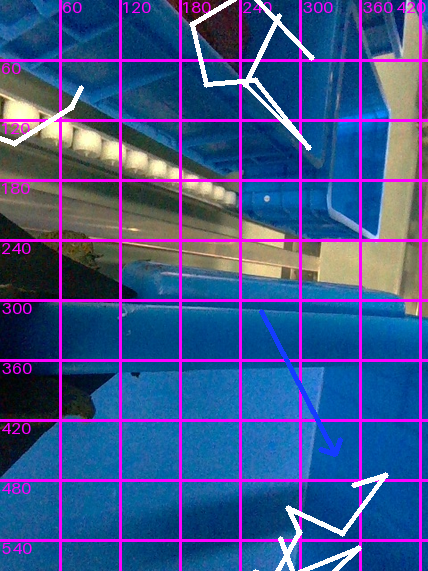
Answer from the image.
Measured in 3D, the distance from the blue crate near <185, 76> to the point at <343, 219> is 37.9cm.
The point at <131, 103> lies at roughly 37.0cm from the camera.
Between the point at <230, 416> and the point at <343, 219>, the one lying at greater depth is the point at <343, 219>.
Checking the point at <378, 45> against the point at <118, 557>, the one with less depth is the point at <118, 557>.
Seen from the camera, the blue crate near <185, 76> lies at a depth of 30.3cm.
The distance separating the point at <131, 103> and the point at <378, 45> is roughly 78.5cm.
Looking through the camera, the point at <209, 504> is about 28.0cm away.
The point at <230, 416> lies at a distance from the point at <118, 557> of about 12.6cm.
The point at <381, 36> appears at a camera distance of 81.7cm.
